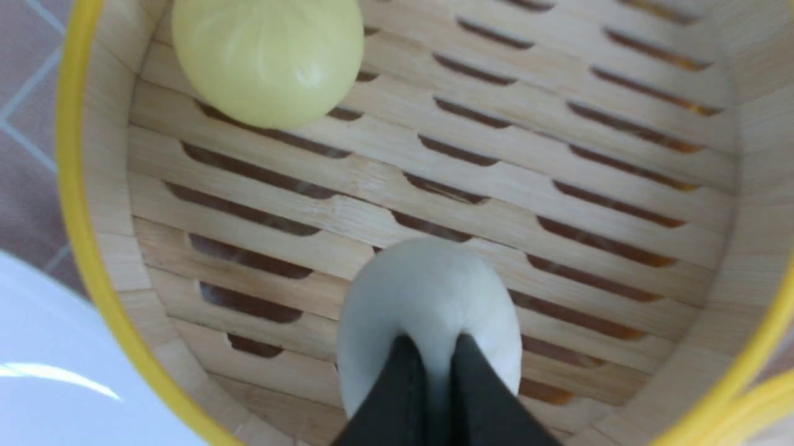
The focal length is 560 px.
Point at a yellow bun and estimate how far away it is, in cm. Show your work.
Location: (268, 51)
Edge pixels: (180, 64), (360, 64)
Span in pixels = 360 - 180 = 180 px
True span ≈ 5.3 cm
Distance from the camera = focal length × true span / span in pixels = 560 × 5.3 / 180 = 16.5 cm
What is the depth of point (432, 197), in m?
0.200
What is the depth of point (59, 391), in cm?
20.5
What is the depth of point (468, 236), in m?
0.201
